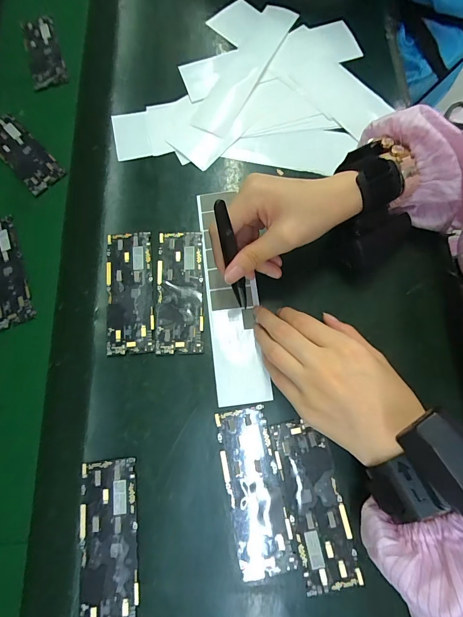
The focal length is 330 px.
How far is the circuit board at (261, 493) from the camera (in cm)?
27.1
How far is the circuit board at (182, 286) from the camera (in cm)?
31.9
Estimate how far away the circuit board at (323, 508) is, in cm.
26.6
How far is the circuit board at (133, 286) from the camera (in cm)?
32.0
